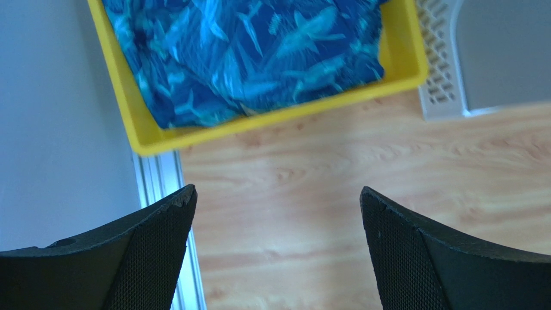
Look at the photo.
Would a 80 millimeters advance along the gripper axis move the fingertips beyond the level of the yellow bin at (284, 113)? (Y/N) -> N
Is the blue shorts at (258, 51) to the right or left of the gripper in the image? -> left
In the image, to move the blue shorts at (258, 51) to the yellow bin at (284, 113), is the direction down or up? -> down
